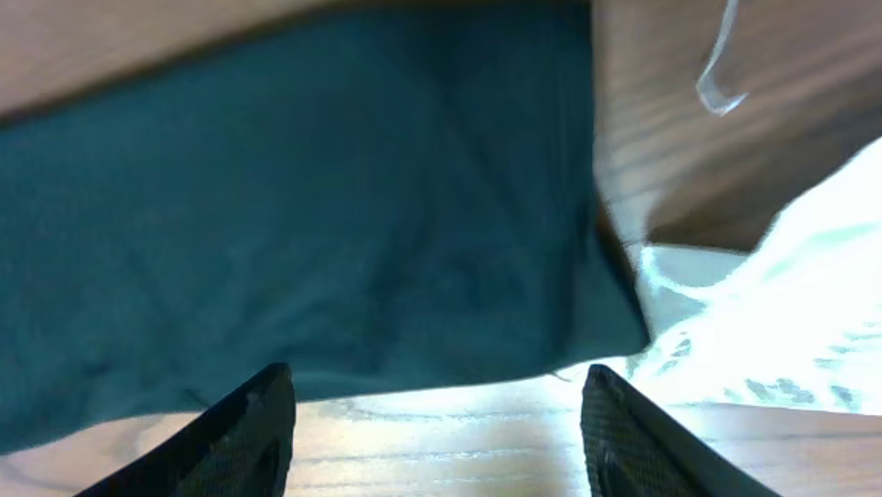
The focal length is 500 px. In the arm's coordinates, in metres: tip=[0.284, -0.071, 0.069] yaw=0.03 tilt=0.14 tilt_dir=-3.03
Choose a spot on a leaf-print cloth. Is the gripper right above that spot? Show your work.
Leaf-print cloth: at (813, 300)
Spot straight below the gripper: (472, 222)
Offset right in the picture: about 0.098 m
Offset up in the picture: about -0.008 m
Picture right, in the arm's axes = (cos(yaw), sin(yaw)) = (cos(0.03), sin(0.03)) = (1.000, 0.030)
Picture up, in the arm's axes = (-sin(yaw), cos(yaw)) = (-0.030, 1.000)
Move = offset right * picture right + offset up * picture up = 0.098 * (1.000, 0.030) + (-0.008) * (-0.030, 1.000) = (0.098, -0.005) m
Goal = tip + move = (0.284, -0.071) + (0.098, -0.005) = (0.382, -0.076) m
Length of the move = sqrt(0.098^2 + (-0.005)^2) = 0.098 m
Lined up (within 0.02 m)? 0.098 >= 0.02, so no
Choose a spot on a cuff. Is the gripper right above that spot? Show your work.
Cuff: at (335, 209)
Spot straight below the gripper: (472, 222)
Offset right in the picture: about -0.048 m
Offset up in the picture: about 0.001 m
Picture right, in the arm's axes = (cos(yaw), sin(yaw)) = (cos(0.03), sin(0.03)) = (1.000, 0.030)
Picture up, in the arm's axes = (-sin(yaw), cos(yaw)) = (-0.030, 1.000)
Move = offset right * picture right + offset up * picture up = -0.048 * (1.000, 0.030) + 0.001 * (-0.030, 1.000) = (-0.048, 0.000) m
Goal = tip + move = (0.284, -0.071) + (-0.048, 0.000) = (0.236, -0.071) m
Length of the move = sqrt((-0.048)^2 + 0.000^2) = 0.048 m
Lined up (within 0.02 m)? 0.048 >= 0.02, so no
